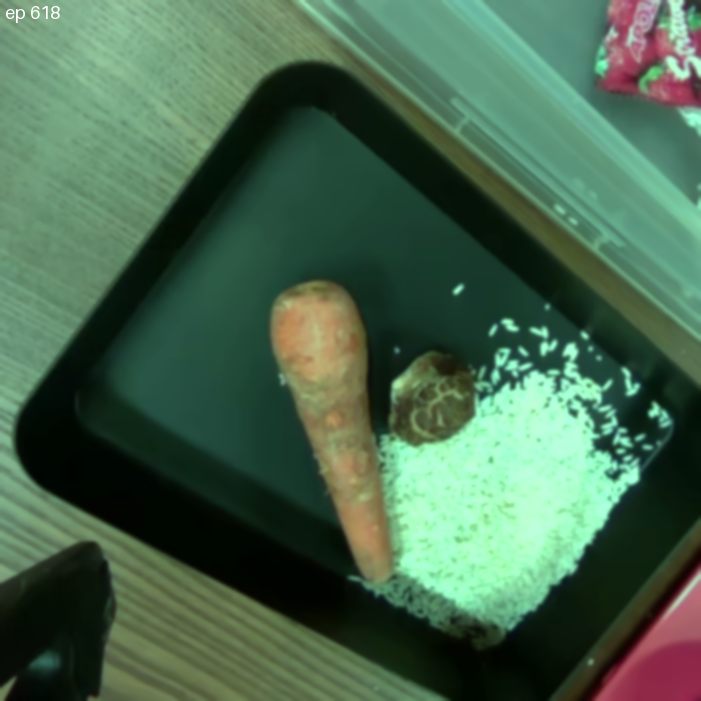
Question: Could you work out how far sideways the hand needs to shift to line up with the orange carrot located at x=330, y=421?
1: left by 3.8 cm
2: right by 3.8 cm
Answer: 1

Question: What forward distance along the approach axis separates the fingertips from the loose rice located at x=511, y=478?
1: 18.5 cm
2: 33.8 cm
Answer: 1

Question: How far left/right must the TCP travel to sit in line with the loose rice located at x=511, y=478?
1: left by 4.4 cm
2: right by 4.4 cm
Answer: 2

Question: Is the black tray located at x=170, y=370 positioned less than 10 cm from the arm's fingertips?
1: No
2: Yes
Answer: 1

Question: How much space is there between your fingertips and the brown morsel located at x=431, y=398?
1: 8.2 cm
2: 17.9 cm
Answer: 2

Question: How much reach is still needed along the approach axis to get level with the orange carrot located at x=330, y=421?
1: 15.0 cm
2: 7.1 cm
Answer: 1

